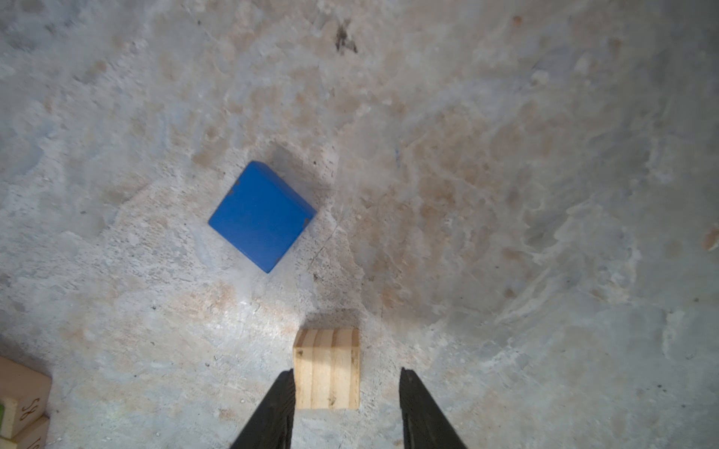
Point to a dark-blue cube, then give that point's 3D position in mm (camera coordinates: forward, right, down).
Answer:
(263,215), at (96, -32, -10)

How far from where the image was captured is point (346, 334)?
0.385ft

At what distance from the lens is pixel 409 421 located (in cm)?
7.8

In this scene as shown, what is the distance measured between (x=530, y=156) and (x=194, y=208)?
0.478 ft

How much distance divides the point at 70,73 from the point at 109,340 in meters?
0.113

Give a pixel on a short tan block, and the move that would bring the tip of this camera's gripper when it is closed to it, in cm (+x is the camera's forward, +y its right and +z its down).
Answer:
(326,369), offset (1.7, -0.8, 0.2)

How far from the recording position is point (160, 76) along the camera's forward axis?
3.99 inches

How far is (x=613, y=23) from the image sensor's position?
0.095m

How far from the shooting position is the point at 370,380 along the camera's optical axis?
0.128 metres

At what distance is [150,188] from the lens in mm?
111

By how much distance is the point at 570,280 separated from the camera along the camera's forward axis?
116 millimetres

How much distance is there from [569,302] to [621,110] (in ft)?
0.255

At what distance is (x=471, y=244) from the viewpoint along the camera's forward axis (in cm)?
11.3

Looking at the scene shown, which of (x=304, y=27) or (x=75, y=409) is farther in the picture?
(x=75, y=409)

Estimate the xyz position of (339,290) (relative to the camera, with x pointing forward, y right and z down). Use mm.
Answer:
(119, -4, 21)

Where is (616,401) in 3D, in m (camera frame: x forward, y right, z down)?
(0.129, 0.139, 0.075)

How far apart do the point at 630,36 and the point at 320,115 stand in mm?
120

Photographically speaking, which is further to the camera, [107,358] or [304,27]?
[107,358]
